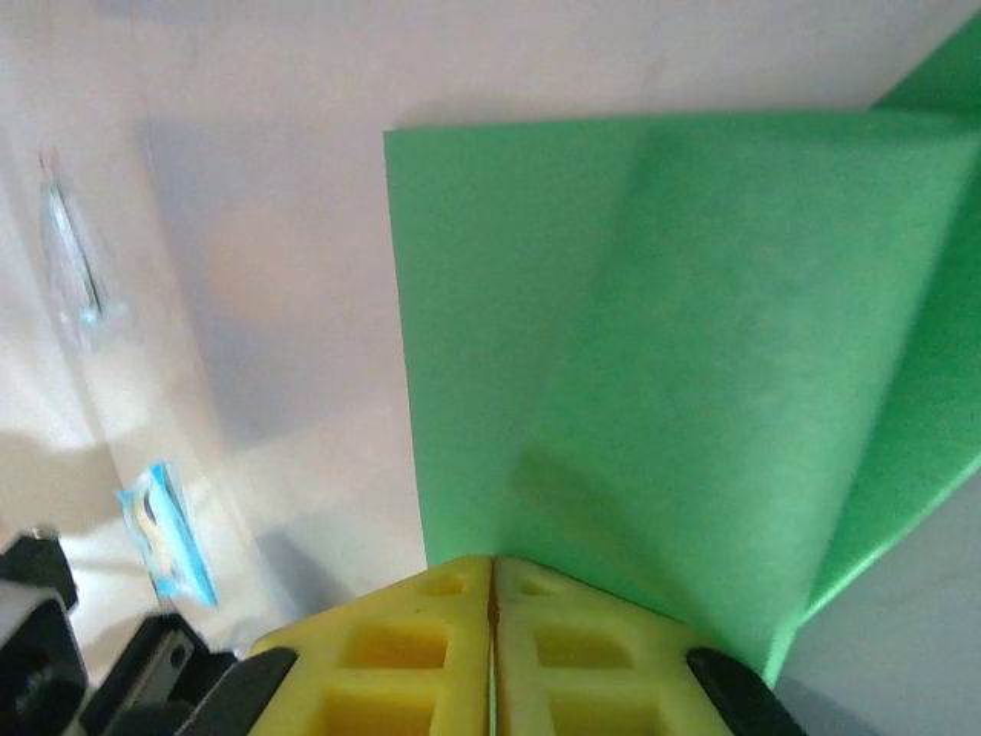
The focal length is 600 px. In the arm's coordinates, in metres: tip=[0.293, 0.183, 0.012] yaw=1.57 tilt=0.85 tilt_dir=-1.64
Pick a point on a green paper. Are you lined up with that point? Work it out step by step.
Green paper: pixel (659, 310)
Going straight down, the gripper lands at: (501, 579)
Error right in the image ≈ 0.024 m
Error up in the image ≈ 0.050 m
Image right, in the arm's axes = (cos(yaw), sin(yaw)) = (cos(1.57), sin(1.57)) = (0.001, 1.000)
Image up, in the arm's axes = (-sin(yaw), cos(yaw)) = (-1.000, 0.001)
Move = error right * image right + error up * image up = 0.024 * (0.001, 1.000) + 0.050 * (-1.000, 0.001) = (-0.050, 0.024) m
Goal = tip + move = (0.293, 0.183) + (-0.050, 0.024) = (0.243, 0.207) m
Distance to move = sqrt((-0.050)^2 + 0.024^2) = 0.055 m
Lined up (within 0.02 m)? 0.055 >= 0.02, so no
